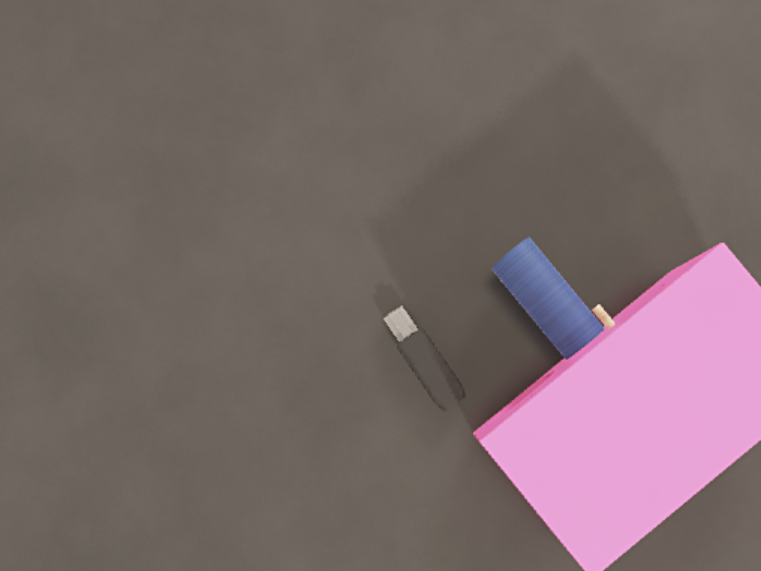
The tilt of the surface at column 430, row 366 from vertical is 90°.
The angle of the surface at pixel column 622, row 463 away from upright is 90°.
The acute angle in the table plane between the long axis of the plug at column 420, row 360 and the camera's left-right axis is 56°.
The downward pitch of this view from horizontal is 81°.
